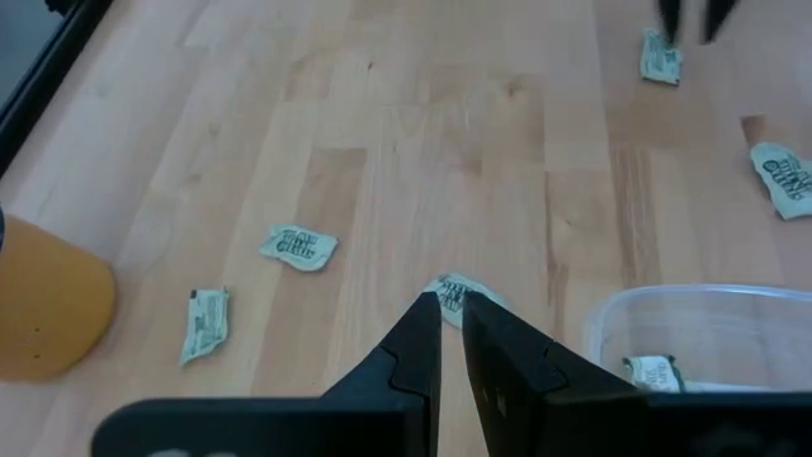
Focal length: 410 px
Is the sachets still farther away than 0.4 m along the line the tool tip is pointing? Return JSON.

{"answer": false}

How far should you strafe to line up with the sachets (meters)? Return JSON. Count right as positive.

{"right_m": -0.093}

